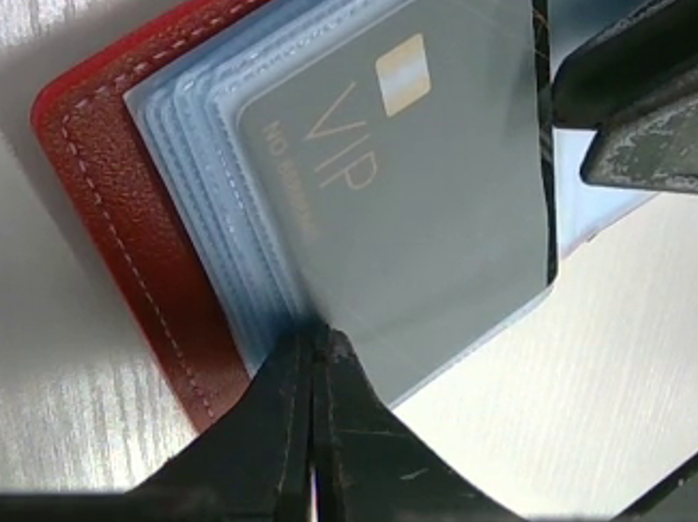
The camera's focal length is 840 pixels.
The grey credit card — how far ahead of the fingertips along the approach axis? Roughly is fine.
17mm.
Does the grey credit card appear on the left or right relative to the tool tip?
For the grey credit card, it's right.
